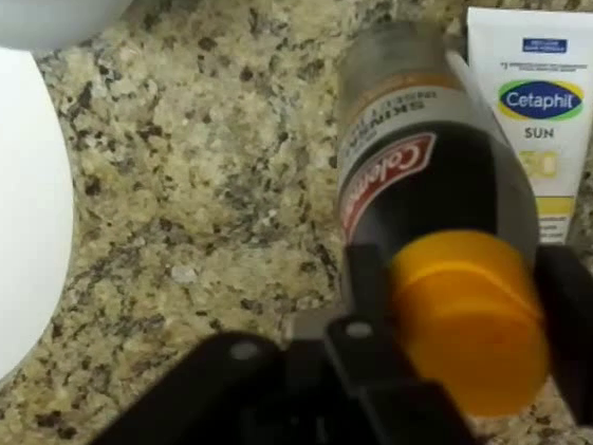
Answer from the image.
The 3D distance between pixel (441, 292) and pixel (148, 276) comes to 23.2 cm.
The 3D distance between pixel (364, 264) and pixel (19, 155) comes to 23.0 cm.
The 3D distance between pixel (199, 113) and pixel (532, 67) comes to 14.0 cm.
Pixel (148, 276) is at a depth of 35.8 cm.
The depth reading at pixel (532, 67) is 31.5 cm.
